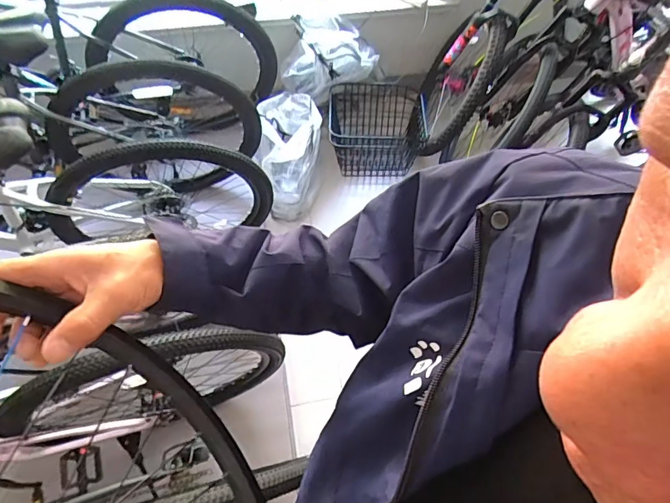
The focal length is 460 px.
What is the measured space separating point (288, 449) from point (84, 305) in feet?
3.67

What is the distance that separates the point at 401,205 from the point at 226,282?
0.581 ft

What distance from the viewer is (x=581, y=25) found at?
127.7cm

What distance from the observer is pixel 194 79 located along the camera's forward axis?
1.34m

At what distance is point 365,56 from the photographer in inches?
67.07

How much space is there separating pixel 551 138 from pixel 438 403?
1347 mm

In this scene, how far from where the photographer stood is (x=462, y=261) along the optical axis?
299 millimetres

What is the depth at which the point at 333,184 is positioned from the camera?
1903mm

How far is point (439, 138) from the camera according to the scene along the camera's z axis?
1.65 meters

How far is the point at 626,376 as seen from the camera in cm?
8.0

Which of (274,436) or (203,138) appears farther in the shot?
(203,138)

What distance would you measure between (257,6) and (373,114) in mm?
594

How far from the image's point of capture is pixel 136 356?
0.42 m

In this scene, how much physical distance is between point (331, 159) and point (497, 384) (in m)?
1.69

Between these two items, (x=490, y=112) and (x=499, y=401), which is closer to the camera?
(x=499, y=401)

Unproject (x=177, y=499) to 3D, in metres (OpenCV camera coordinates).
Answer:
(-0.256, 0.403, 0.748)

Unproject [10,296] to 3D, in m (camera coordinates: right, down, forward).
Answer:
(-0.255, 0.035, 0.360)

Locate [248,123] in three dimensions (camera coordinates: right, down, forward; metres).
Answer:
(-0.299, -0.442, 1.578)

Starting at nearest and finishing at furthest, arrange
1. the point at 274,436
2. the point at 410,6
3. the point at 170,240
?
the point at 170,240
the point at 274,436
the point at 410,6

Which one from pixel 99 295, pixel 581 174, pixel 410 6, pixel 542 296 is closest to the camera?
pixel 542 296

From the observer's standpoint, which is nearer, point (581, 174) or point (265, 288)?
point (581, 174)

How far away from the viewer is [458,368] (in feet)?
0.88

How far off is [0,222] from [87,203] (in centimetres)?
24.9
